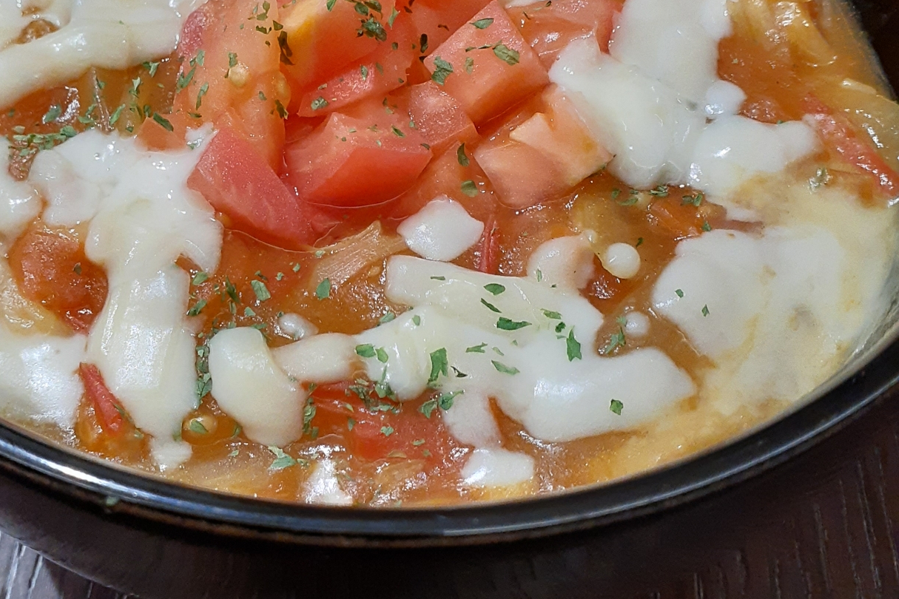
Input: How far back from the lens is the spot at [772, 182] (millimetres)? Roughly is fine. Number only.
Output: 277
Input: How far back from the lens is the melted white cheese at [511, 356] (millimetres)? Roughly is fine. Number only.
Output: 251
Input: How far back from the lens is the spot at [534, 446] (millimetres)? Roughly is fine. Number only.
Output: 247
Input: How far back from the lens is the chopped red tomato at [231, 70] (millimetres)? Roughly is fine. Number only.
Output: 278
